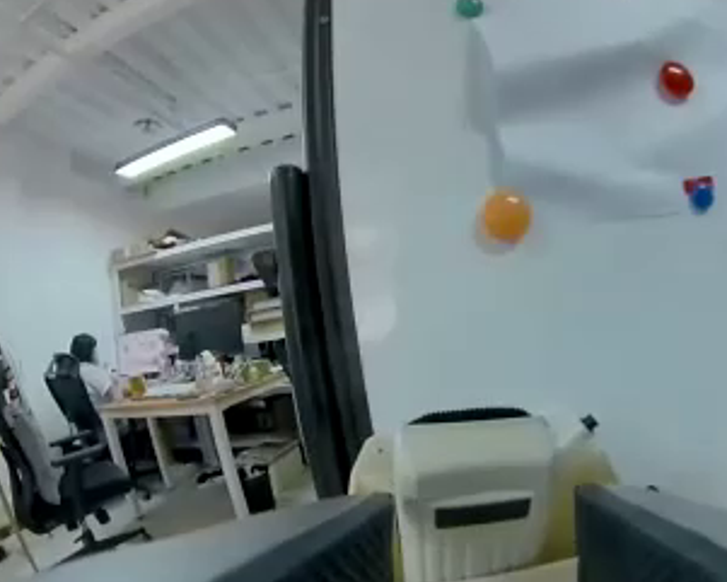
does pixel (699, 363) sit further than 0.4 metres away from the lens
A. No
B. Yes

A. No

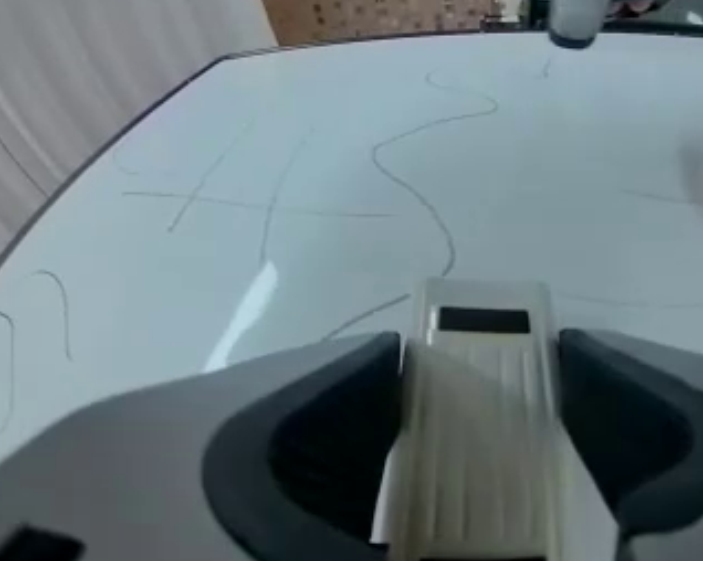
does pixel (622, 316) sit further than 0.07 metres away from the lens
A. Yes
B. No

A. Yes

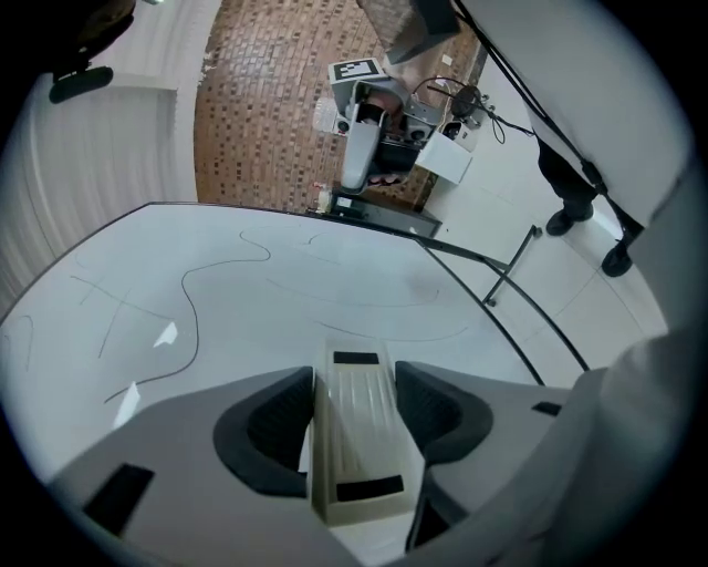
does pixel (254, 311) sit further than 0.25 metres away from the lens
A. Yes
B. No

B. No

